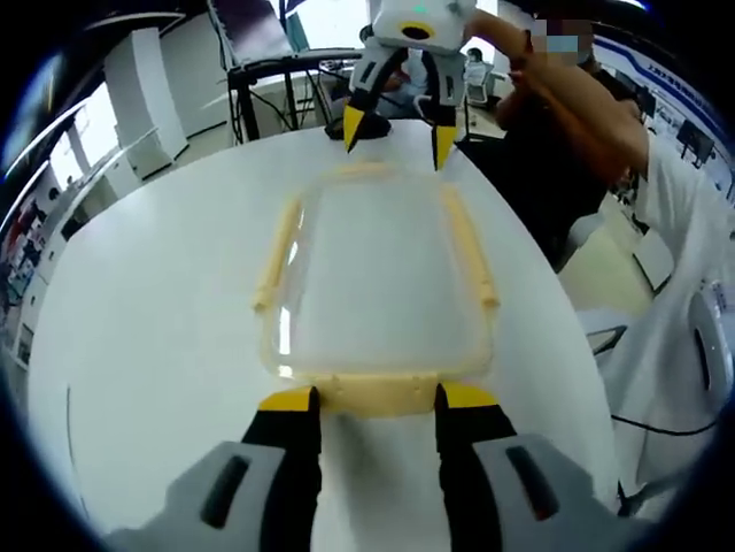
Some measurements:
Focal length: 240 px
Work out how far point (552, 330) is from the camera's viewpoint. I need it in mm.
132
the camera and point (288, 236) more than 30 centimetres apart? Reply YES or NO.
NO
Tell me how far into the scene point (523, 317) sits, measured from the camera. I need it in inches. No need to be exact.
5
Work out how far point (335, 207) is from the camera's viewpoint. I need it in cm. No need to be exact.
21
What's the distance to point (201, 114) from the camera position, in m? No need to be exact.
2.57
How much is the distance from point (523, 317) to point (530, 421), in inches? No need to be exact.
3
